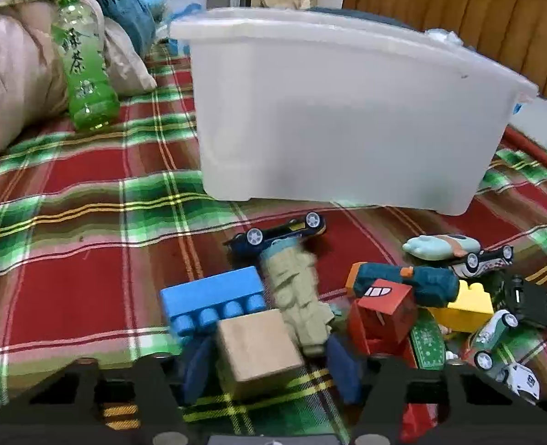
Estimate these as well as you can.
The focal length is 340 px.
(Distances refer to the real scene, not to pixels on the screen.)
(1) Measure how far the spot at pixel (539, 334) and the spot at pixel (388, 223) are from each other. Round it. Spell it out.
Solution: fifteen centimetres
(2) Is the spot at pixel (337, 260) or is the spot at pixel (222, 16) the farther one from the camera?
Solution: the spot at pixel (222, 16)
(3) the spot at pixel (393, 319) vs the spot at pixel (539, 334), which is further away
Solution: the spot at pixel (539, 334)
